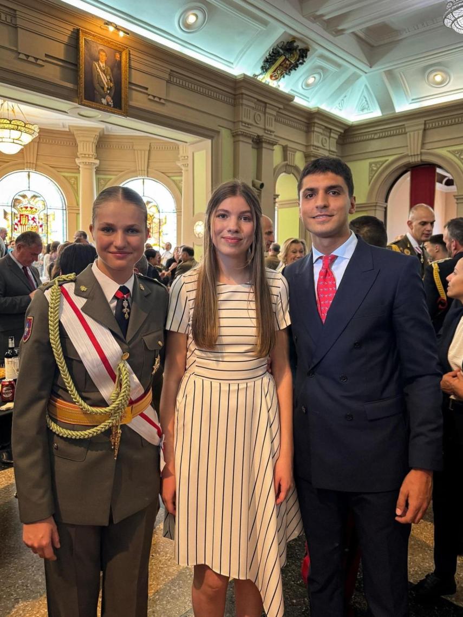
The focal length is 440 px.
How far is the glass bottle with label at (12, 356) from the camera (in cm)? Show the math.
Opposite edges: (11, 336), (11, 381)
Real span ≈ 25.8 cm
Span in the image = 381 − 336 = 45 px
Depth = focal length × real span ÷ span in the image = 440 × 25.8 ÷ 45 = 252.3 cm
